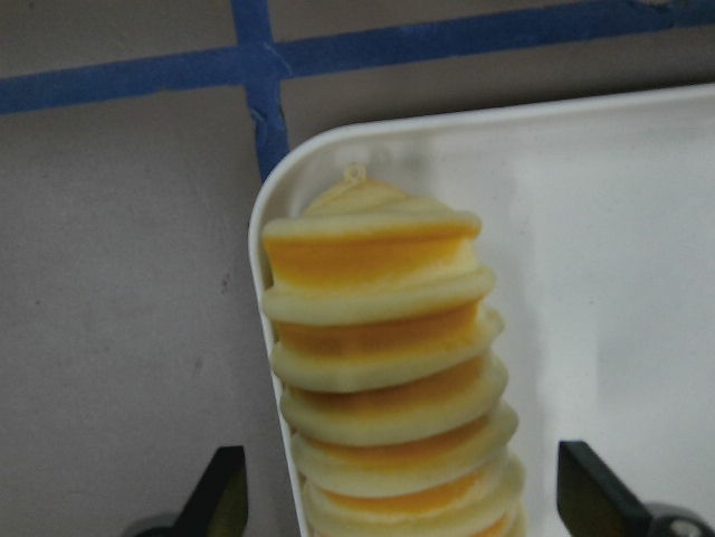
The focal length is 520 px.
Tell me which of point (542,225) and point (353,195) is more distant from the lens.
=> point (542,225)
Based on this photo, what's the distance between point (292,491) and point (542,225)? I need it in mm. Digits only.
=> 128
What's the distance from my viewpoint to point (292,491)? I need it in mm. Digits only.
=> 190
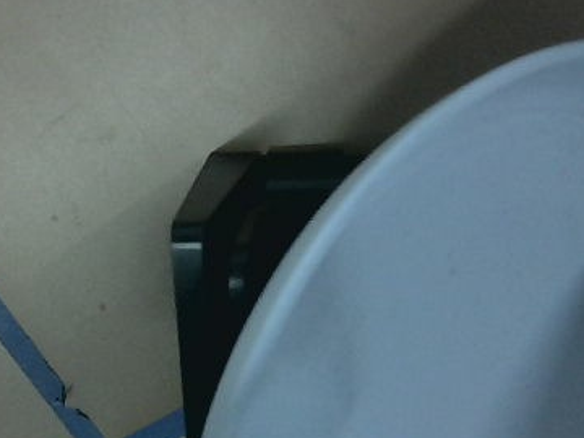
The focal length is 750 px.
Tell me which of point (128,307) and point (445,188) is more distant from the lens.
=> point (128,307)
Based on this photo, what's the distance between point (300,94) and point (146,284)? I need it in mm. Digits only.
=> 77
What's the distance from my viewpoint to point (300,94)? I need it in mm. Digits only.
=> 220
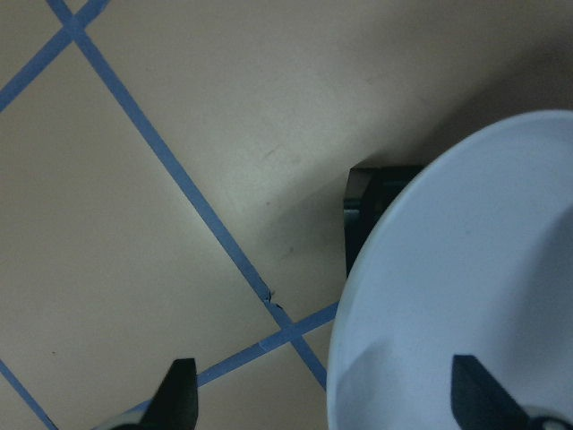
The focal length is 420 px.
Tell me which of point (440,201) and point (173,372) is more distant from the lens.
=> point (440,201)
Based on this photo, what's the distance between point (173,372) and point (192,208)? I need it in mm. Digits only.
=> 143
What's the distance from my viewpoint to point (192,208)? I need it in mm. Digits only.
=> 263
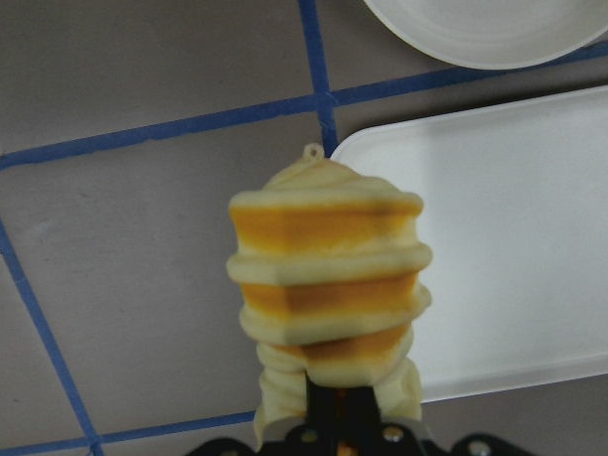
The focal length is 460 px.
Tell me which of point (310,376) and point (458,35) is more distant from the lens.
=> point (458,35)
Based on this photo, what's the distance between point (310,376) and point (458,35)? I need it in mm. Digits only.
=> 232
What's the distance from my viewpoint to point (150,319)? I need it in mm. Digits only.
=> 347
